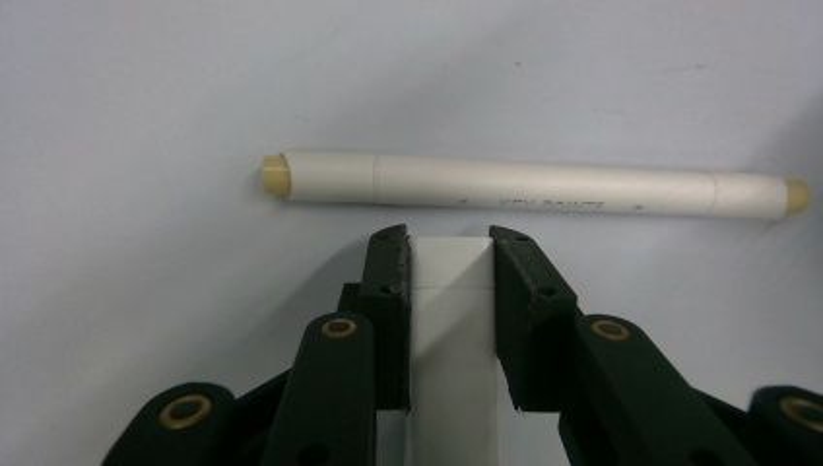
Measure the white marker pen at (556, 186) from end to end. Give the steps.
Real size ≈ 14.7 cm
Endpoints: (262, 174), (809, 198)
Size in the image = √((809 − 262)² + (198 − 174)²) = 548 px
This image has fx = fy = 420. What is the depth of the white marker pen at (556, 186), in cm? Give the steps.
Distance from the camera = focal length × real size / size in the image = 420 × 14.7 / 548 = 11.3 cm
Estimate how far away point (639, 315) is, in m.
0.116
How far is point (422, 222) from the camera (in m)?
0.117
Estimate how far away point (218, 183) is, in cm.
11.6
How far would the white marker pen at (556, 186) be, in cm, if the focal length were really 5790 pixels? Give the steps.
Distance from the camera = focal length × real size / size in the image = 5790 × 14.7 / 548 = 155.3 cm
